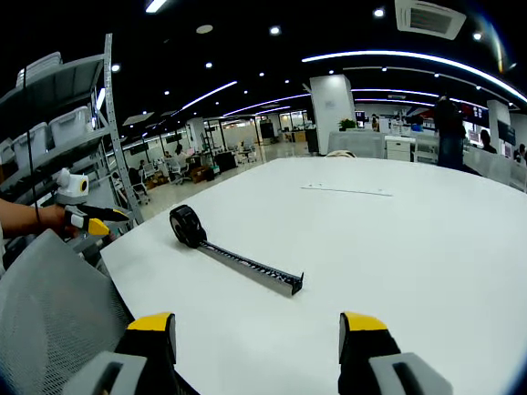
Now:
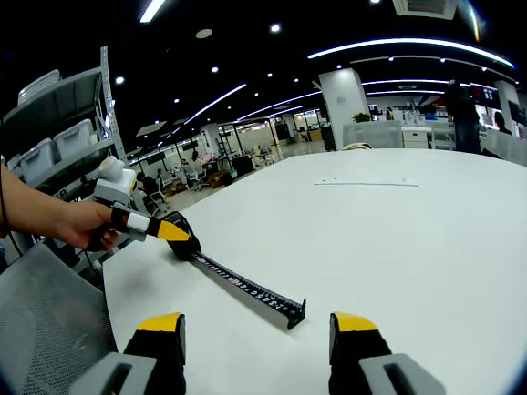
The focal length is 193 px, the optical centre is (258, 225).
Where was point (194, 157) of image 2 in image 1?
[178, 151]
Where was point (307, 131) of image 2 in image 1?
[292, 132]
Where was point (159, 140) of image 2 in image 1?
[144, 131]
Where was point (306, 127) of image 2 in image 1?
[291, 128]
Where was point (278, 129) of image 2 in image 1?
[263, 128]
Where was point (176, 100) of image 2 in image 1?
[166, 92]
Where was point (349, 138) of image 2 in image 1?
[334, 145]
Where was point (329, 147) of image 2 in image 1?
[312, 150]
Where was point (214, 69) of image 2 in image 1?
[208, 64]
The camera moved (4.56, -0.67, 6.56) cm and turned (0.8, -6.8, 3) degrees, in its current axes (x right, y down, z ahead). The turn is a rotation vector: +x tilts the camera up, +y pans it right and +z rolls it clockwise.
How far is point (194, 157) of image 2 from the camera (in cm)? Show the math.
Same point in image 1: (178, 151)
Lens distortion: too large to triangulate
Estimated depth ≈ 545.0 cm
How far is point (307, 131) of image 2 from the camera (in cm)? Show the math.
Same point in image 1: (292, 132)
Lens distortion: too large to triangulate
Estimated depth ≈ 526.1 cm
